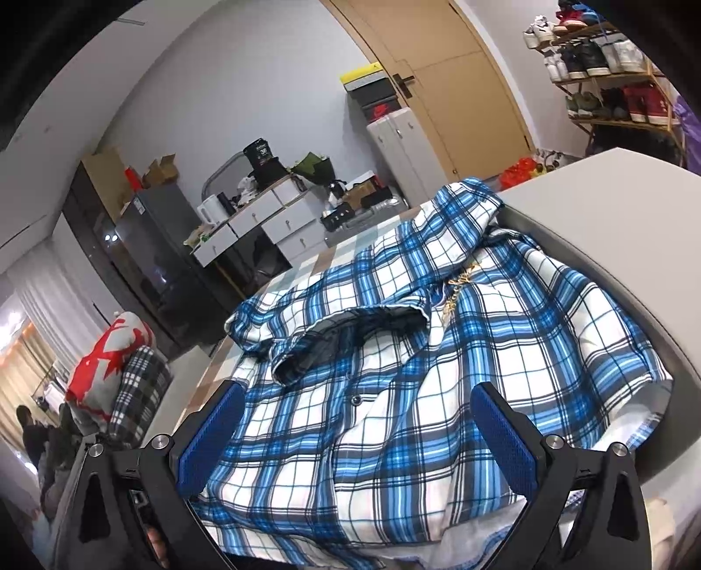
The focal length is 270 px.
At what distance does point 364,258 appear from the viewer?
42.7cm

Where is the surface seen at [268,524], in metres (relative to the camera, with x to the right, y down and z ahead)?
(-0.088, 0.214, 0.185)

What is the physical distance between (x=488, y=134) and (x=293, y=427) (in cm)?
214.2

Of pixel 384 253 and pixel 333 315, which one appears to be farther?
pixel 384 253

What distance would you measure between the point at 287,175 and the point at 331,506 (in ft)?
5.581

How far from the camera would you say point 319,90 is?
1434mm

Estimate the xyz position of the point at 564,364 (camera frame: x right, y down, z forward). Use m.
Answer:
(0.167, 0.049, 0.169)

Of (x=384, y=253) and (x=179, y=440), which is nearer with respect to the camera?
(x=179, y=440)

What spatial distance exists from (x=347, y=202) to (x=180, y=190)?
1.603 metres

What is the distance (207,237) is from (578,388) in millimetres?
1960

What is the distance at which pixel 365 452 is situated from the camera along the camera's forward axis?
20.8 centimetres

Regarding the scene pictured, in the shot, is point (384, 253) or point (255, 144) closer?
point (384, 253)

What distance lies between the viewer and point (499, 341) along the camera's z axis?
221 millimetres

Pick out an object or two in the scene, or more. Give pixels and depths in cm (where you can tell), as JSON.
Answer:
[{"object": "person", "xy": [30, 434]}, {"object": "wooden door", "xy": [460, 88], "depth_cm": 136.1}, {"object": "grey board", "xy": [614, 210]}]

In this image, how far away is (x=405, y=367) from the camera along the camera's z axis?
263 millimetres

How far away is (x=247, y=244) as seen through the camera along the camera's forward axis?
2.044 m

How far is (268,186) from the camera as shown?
152.5 centimetres

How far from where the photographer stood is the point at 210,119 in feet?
4.920
